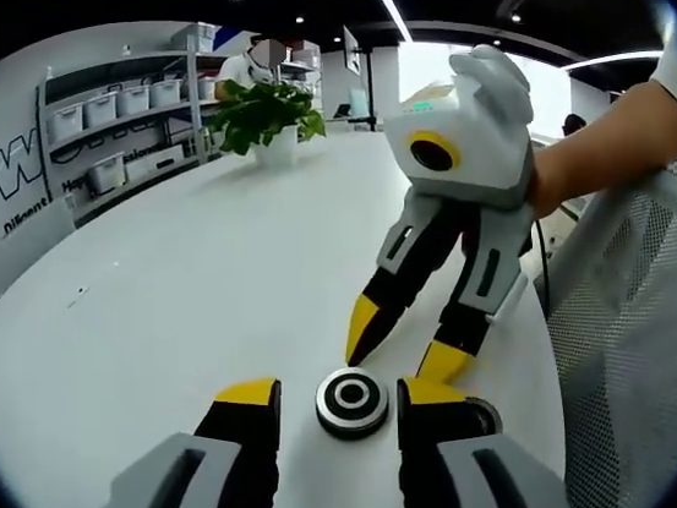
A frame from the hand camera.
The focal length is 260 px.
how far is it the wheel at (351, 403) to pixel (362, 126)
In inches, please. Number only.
85.6
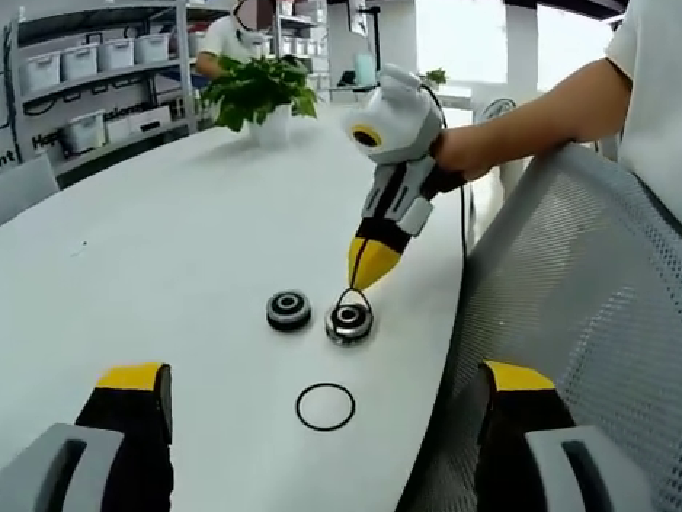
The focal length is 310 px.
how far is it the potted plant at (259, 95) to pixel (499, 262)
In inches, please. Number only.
30.6
